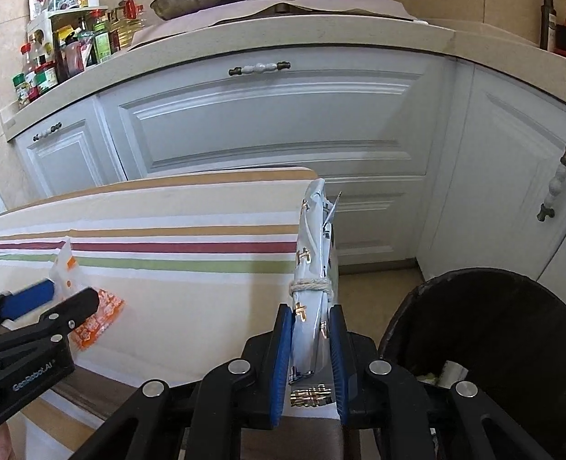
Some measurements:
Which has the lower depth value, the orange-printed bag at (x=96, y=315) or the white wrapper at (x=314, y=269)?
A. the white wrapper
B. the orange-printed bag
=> A.
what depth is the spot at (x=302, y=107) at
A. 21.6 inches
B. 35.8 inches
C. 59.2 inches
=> A.
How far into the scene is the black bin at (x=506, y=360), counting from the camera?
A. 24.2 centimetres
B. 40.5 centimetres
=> A.
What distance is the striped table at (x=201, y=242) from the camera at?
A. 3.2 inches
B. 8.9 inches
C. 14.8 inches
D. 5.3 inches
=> B.
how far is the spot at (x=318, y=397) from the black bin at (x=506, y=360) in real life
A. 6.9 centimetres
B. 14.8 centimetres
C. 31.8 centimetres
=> C.
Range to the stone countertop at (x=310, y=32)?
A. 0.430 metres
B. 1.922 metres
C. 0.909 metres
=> A.
